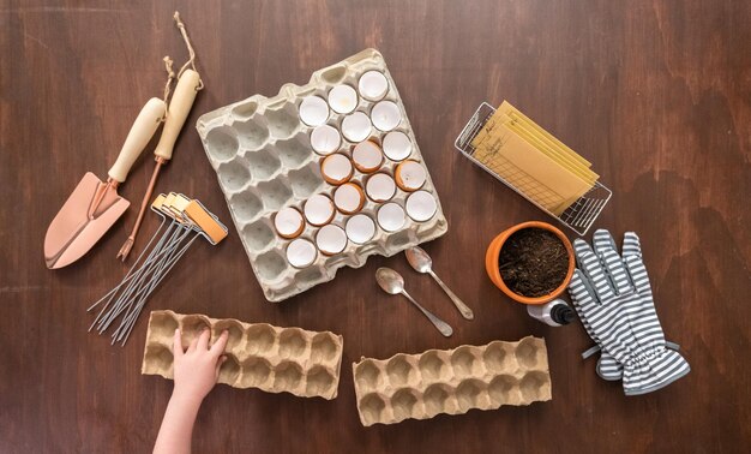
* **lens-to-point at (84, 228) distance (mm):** 1121
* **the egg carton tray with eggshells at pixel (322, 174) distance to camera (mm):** 1074
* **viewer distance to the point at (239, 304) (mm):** 1132
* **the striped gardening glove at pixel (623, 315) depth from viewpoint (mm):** 1127
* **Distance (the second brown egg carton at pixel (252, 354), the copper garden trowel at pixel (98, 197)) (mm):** 338
